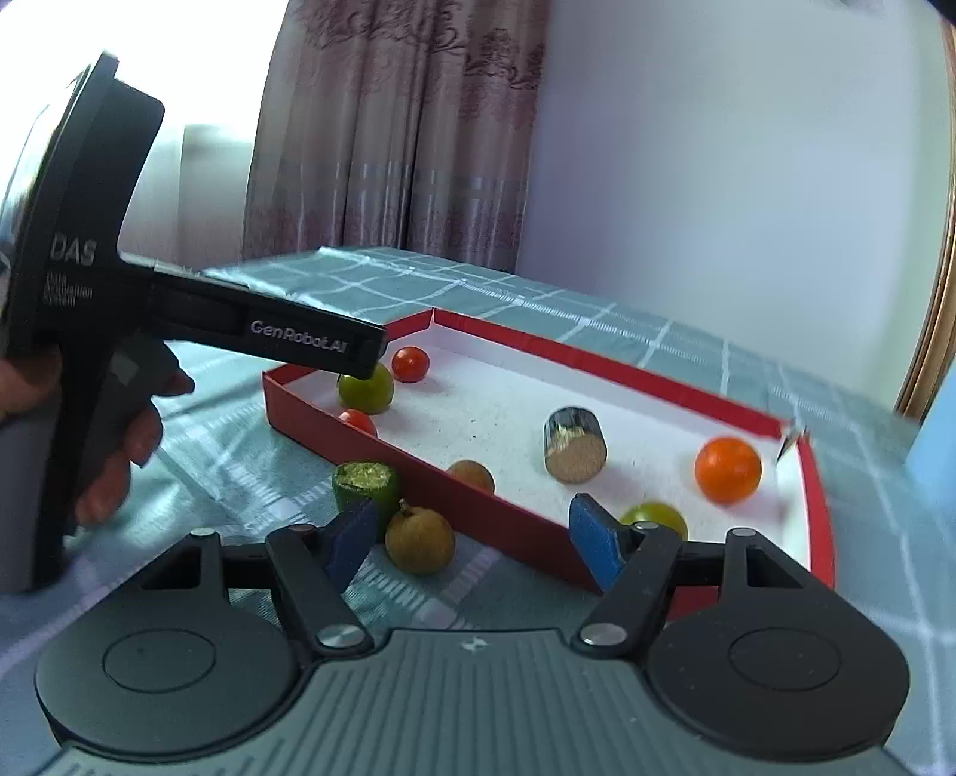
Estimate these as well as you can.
(1) Asked to hand over the left-hand one of the two as seen in the picture, which would you give, the round brown fruit at (419, 537) or the orange fruit at (728, 467)?
A) the round brown fruit
B) the orange fruit
Solution: A
(2) For an observer opposite the camera and looking at it, does the orange fruit at (728, 467) appear to the right of the round brown fruit at (419, 537)?
A) no
B) yes
Solution: A
